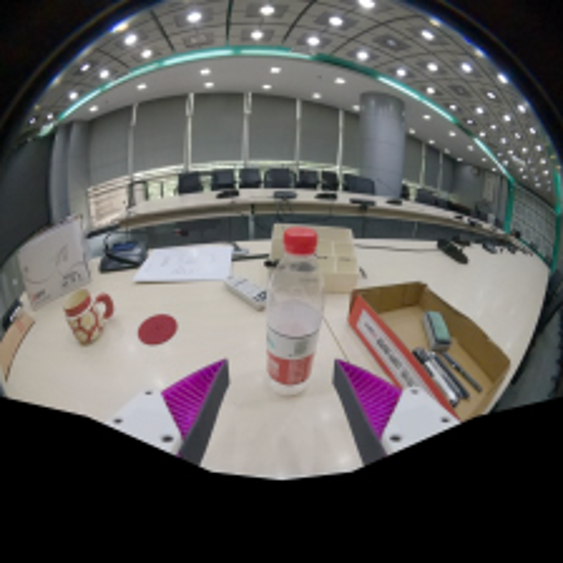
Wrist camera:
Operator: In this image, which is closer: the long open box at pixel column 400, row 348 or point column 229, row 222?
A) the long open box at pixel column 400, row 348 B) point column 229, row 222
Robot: A
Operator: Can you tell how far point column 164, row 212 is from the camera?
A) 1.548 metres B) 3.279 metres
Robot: A
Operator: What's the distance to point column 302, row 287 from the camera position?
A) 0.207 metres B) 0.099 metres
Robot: A
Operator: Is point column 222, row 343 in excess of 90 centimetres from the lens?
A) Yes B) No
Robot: B
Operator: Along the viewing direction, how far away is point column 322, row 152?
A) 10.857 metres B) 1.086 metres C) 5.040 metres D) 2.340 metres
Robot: C
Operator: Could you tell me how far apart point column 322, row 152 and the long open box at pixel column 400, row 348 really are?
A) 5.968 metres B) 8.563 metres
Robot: A
